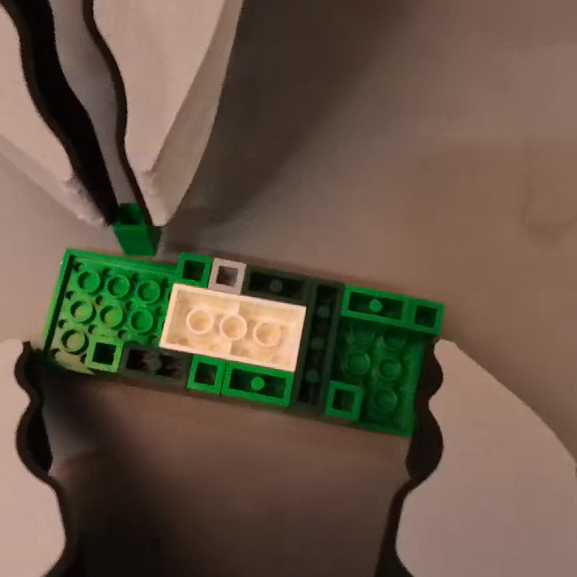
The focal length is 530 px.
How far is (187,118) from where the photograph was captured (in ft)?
0.334

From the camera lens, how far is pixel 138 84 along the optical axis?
95 mm

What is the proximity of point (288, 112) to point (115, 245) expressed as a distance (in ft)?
0.211

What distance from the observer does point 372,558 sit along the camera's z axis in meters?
0.126

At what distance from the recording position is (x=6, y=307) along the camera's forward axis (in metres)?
0.137

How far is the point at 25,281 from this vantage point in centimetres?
14.0

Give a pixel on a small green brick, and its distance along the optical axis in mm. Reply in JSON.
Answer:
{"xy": [137, 230], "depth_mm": 121}

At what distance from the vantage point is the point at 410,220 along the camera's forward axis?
0.160 meters

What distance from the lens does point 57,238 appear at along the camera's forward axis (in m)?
0.146

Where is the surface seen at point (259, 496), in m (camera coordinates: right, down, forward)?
(-0.008, 0.053, 0.128)

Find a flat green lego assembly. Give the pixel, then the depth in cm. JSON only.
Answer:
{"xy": [384, 357], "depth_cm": 13.6}

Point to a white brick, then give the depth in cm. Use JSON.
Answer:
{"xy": [233, 330], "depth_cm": 12.6}

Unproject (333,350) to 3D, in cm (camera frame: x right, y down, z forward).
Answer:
(0.9, 1.5, 12.5)

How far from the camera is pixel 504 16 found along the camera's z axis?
0.612ft
